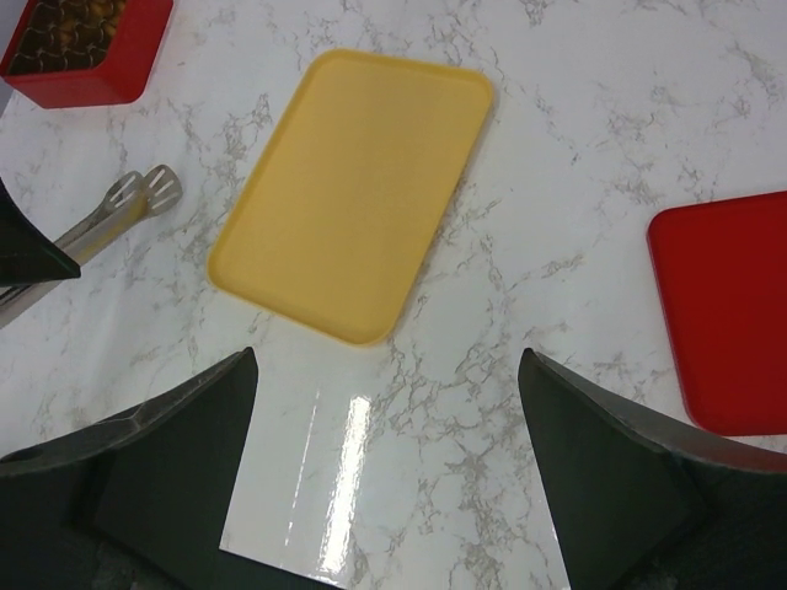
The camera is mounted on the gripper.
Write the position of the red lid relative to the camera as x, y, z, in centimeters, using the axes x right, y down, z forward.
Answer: 26.6, -3.5, 38.4
